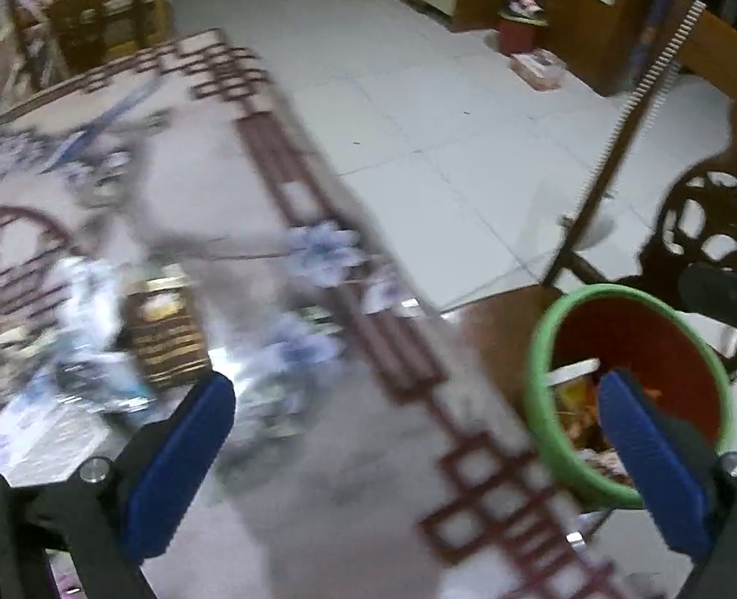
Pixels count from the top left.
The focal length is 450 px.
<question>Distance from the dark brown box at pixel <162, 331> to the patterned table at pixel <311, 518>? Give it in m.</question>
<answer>Around 0.156 m, point to point.</answer>
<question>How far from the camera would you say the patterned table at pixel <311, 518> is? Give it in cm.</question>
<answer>Looks like 25.3 cm.</answer>
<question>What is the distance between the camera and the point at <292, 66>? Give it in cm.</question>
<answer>It's about 187.2 cm away.</answer>
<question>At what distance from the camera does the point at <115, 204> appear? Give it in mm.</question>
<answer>I'd say 382 mm.</answer>
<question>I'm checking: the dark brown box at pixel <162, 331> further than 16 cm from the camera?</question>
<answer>yes</answer>
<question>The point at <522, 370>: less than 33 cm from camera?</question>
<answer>no</answer>
